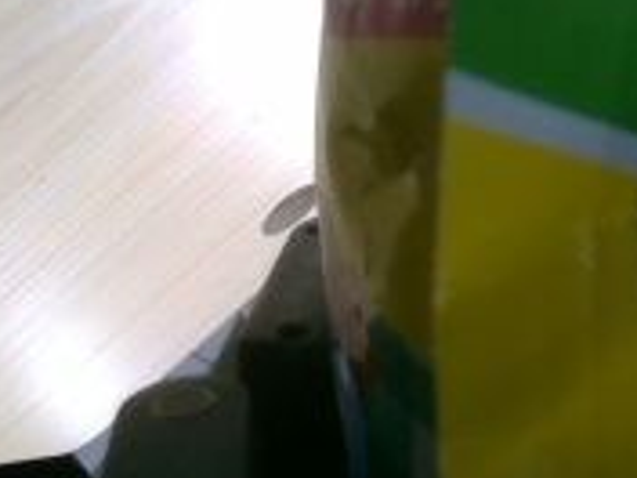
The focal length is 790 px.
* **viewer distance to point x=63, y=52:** 22.3 centimeters
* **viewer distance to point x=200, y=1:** 24.0 centimeters
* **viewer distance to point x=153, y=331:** 37.2 centimeters
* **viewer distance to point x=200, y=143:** 29.2 centimeters
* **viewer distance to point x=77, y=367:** 35.0 centimeters
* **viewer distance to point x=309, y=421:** 7.7 centimeters
